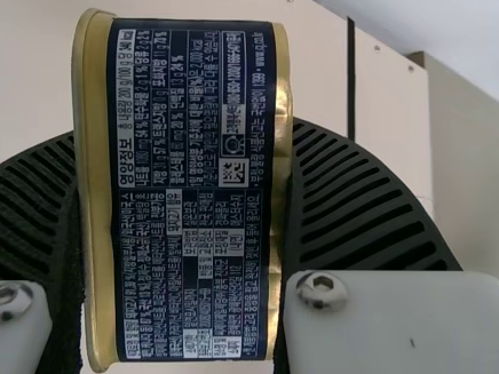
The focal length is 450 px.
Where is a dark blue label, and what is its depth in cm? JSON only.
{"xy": [190, 82], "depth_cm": 9.8}
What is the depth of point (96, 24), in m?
0.099
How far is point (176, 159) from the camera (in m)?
0.100
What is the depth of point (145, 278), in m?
0.105
